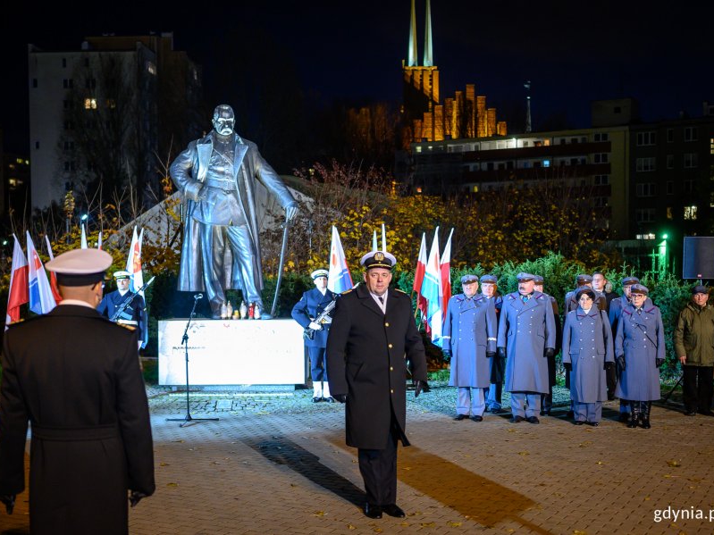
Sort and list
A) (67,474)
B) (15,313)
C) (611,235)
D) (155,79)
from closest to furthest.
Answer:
1. (67,474)
2. (15,313)
3. (611,235)
4. (155,79)

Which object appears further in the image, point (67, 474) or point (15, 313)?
point (15, 313)

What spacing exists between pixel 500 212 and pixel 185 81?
106 ft

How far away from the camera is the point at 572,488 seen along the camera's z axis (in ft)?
26.3

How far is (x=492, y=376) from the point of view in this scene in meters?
12.8

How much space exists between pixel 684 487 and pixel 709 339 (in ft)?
16.1

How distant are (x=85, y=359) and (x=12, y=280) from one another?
12550 mm

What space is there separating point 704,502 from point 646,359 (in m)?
4.12

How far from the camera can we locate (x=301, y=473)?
342 inches

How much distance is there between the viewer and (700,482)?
826cm

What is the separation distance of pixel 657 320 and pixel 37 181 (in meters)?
66.7

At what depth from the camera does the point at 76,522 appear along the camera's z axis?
4285 mm

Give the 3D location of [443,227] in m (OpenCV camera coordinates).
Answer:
(3.25, -1.51, 32.20)

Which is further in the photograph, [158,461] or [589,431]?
[589,431]

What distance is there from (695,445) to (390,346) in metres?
4.83

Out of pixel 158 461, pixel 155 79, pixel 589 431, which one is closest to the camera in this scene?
pixel 158 461

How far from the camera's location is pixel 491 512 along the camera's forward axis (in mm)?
7212

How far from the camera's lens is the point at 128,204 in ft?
159

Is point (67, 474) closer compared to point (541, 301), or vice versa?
point (67, 474)

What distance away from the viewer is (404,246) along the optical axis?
91.4 ft

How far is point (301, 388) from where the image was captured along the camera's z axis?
1520 cm

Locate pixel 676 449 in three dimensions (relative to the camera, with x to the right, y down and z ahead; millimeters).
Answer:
(3670, 2092, 9889)

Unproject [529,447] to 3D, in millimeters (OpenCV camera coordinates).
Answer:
(1996, 2090, 9941)
